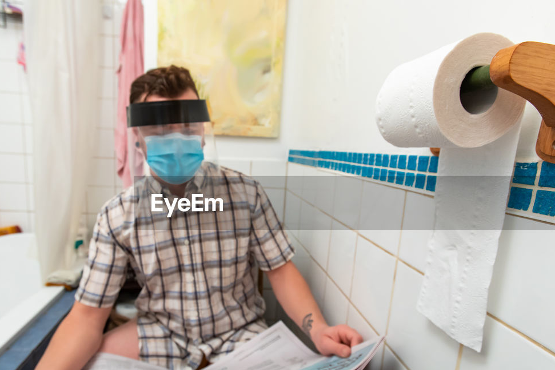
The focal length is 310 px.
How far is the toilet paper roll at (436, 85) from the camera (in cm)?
28.3
